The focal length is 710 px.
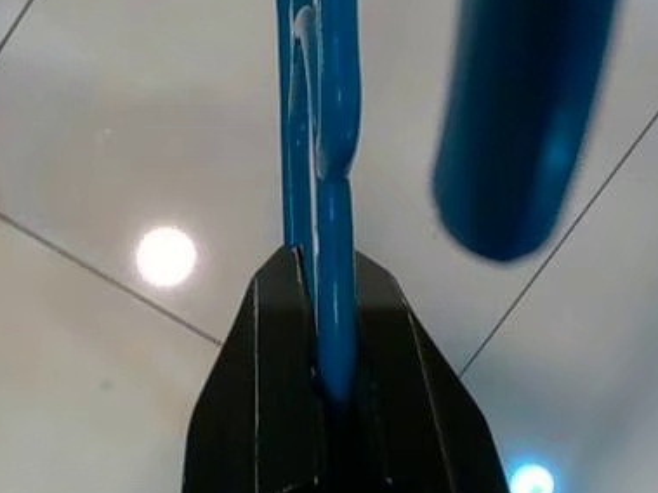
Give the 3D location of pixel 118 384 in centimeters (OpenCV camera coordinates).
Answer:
(-20.0, 13.1, 66.6)

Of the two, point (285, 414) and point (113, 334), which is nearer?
point (285, 414)

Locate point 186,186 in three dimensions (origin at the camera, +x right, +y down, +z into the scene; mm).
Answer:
(-129, -55, 625)

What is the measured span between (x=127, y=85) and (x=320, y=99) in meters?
0.559

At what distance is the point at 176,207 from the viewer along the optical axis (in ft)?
2.061

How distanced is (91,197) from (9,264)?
9.8cm

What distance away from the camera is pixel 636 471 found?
90.2 cm

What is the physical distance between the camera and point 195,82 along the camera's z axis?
0.599 metres

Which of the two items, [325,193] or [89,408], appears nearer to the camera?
[325,193]

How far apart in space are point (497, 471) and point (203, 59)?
56.7 centimetres

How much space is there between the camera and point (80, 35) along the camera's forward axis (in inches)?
22.39

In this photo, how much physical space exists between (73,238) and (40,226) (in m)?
0.031

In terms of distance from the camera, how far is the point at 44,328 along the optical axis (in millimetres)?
638

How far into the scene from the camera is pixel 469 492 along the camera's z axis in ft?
0.225

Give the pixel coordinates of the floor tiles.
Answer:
(49, 202)

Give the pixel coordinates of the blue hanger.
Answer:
[329, 63]

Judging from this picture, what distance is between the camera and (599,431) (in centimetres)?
87.7

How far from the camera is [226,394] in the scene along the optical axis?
73 mm

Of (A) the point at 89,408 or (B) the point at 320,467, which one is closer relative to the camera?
(B) the point at 320,467
